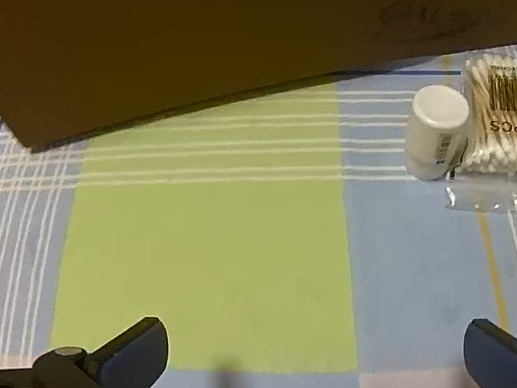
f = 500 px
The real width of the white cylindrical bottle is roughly 30mm.
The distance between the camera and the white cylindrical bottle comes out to 220mm.
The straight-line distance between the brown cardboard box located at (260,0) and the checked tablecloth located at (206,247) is 120mm.
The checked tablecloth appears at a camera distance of 236mm.
